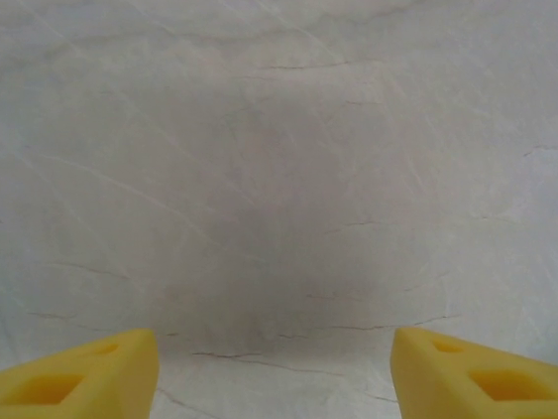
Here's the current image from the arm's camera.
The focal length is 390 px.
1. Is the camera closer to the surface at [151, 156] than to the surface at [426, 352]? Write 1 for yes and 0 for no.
0
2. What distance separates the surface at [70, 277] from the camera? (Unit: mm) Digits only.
124
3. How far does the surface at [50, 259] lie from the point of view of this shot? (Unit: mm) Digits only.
124
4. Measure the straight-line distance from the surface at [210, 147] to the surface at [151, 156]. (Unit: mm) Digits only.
20
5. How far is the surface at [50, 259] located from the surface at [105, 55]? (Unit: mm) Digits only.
71
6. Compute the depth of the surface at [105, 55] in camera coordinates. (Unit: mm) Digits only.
129
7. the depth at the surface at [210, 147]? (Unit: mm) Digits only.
130
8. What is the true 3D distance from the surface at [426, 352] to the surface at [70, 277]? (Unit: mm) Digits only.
107
